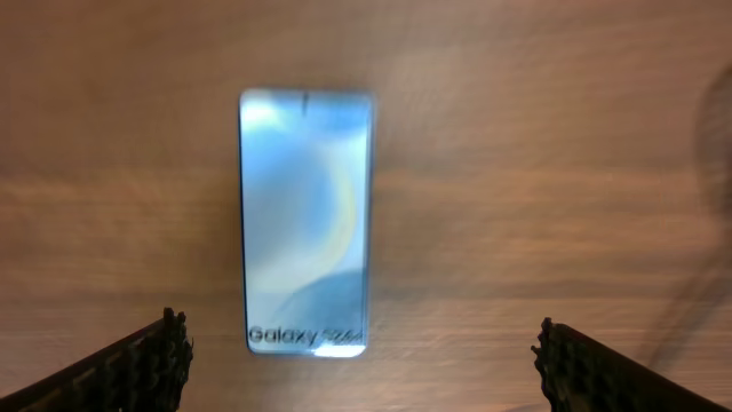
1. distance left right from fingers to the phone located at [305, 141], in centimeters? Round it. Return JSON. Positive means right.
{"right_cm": -3}
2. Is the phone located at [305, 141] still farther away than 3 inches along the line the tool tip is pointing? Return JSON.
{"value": true}
